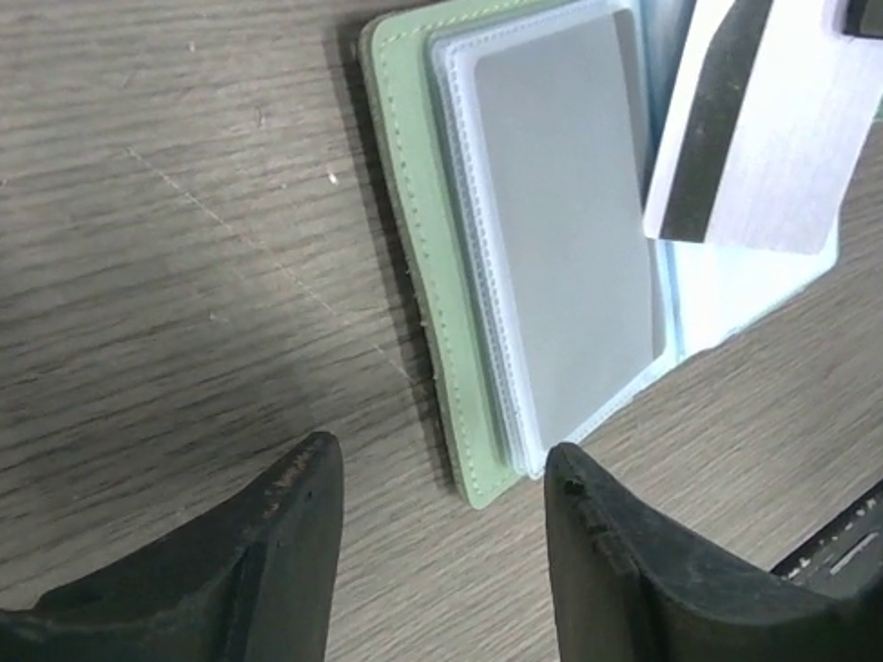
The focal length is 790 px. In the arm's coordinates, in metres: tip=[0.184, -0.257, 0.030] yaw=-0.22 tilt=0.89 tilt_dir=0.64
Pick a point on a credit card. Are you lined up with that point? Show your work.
Credit card: pixel (773, 120)
Going straight down, the gripper lands at: (384, 428)
Gap right in the picture ~ 0.094 m
Gap up in the picture ~ 0.064 m
Picture right, in the arm's axes = (cos(yaw), sin(yaw)) = (cos(-0.22), sin(-0.22)) = (0.976, -0.218)
Picture up, in the arm's axes = (-sin(yaw), cos(yaw)) = (0.218, 0.976)
Move = gap right * picture right + gap up * picture up = 0.094 * (0.976, -0.218) + 0.064 * (0.218, 0.976) = (0.106, 0.042) m
New position = tip + move = (0.184, -0.257) + (0.106, 0.042) = (0.290, -0.215) m
Length of the move = sqrt(0.106**2 + 0.042**2) = 0.114 m
Lined up (within 0.02 m)? 0.114 >= 0.02, so no
